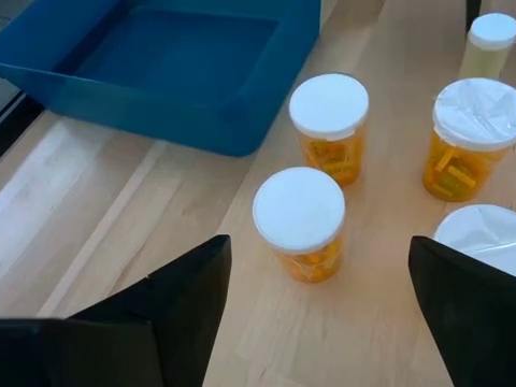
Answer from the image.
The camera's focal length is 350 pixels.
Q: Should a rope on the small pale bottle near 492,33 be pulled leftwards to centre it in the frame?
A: yes
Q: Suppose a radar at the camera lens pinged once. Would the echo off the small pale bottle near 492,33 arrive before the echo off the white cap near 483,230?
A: no
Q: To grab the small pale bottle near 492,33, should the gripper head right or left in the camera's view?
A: right
